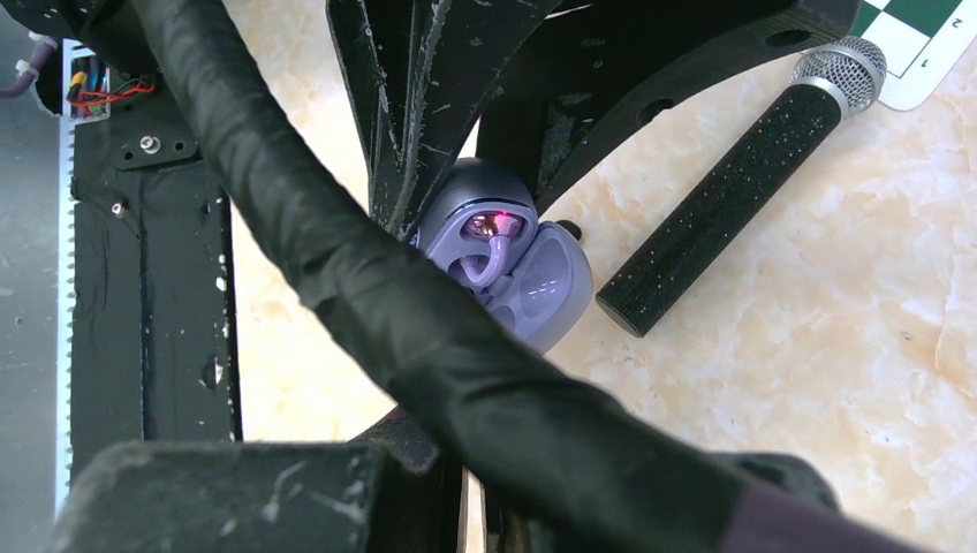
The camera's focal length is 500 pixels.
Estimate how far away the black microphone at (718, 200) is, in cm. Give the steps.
Actual size ≈ 22.6 cm
Endpoints: (608, 312), (874, 44)
Apparent size = √((874 - 608)² + (312 - 44)²) = 378 px
Depth = focal length × actual size / apparent size = 500 × 22.6 / 378 = 29.9 cm
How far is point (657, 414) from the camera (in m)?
0.316
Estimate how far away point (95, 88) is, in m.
0.393
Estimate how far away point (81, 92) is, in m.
0.384
